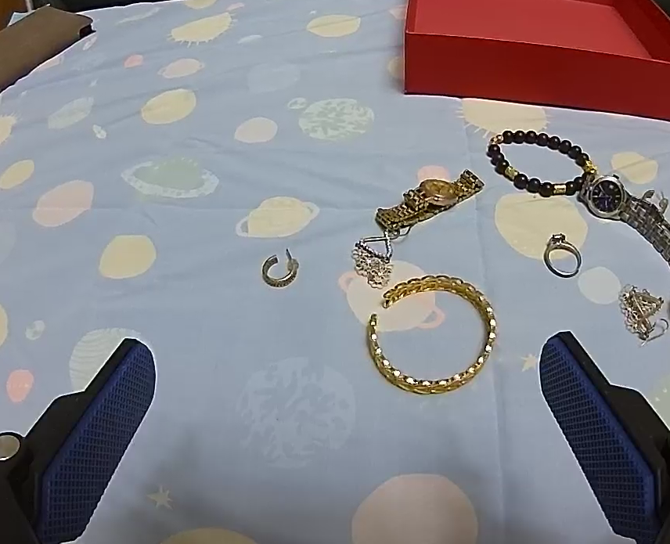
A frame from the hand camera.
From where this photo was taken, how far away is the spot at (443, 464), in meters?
~0.178m
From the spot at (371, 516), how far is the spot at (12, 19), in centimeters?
~79.0cm
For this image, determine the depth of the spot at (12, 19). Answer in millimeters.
~550mm
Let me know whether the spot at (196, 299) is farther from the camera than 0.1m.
yes
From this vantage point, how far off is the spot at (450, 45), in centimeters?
~29.0cm
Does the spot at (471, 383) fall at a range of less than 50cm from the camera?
yes
